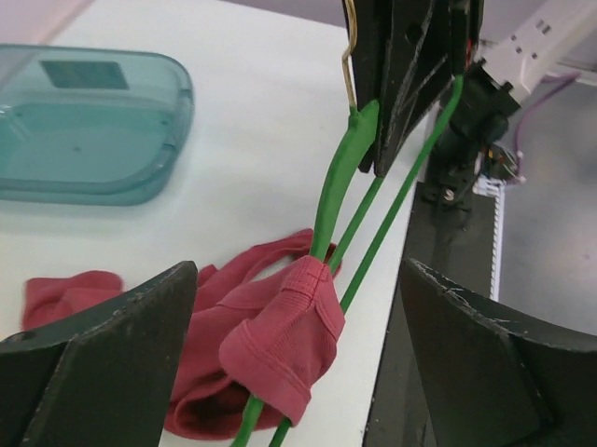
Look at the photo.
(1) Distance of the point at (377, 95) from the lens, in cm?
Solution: about 20.4 centimeters
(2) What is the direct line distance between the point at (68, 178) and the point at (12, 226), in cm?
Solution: about 9.5 centimeters
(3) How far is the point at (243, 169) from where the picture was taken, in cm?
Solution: about 54.4 centimeters
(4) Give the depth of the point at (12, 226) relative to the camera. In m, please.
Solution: about 0.486 meters
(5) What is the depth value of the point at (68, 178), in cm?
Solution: about 52.3 centimeters
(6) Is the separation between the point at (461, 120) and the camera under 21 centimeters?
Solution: no
